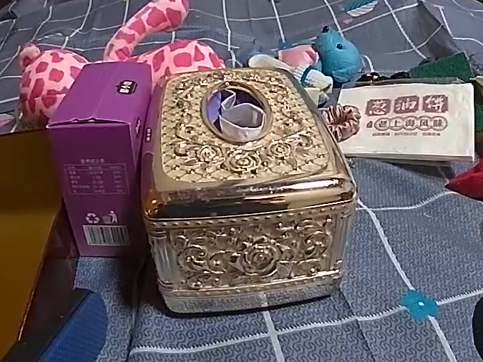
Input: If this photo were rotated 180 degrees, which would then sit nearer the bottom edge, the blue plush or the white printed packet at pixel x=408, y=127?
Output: The blue plush.
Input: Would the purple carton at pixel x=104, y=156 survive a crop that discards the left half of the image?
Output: No.
